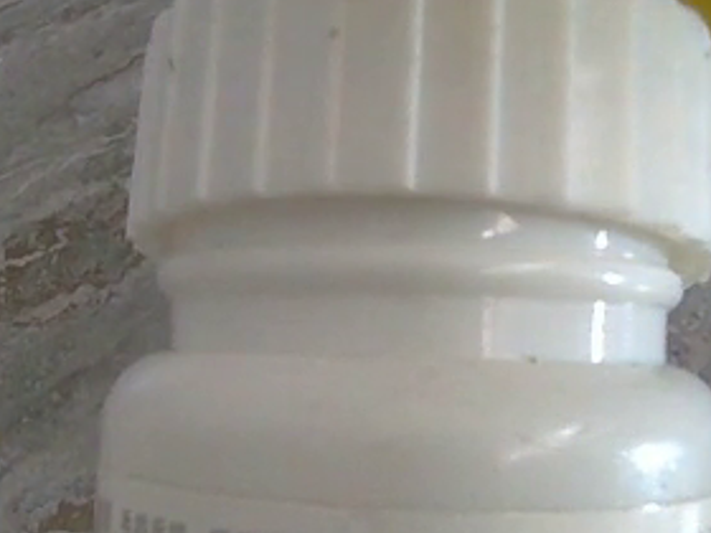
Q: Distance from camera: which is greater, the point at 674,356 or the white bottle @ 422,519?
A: point at 674,356
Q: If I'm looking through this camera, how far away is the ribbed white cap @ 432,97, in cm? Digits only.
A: 5.7
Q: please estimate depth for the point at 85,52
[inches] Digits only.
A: 17.2
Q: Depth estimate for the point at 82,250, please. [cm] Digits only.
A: 36.2
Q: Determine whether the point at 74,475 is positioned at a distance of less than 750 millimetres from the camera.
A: yes
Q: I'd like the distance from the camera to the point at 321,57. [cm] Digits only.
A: 5.9
